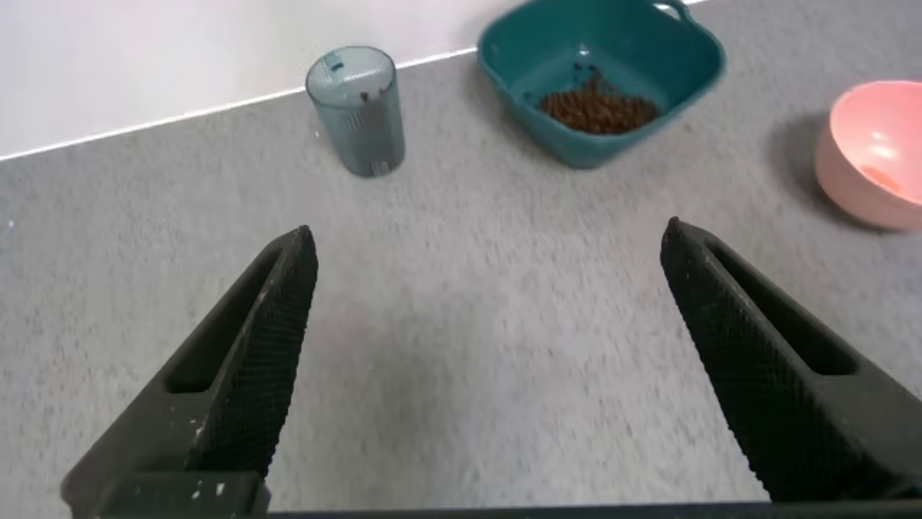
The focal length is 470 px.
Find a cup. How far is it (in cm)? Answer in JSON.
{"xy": [355, 110], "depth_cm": 40.8}
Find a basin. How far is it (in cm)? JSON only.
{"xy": [692, 58], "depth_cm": 47.4}
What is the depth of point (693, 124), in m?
0.513
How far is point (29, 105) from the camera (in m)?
0.515
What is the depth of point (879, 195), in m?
0.381
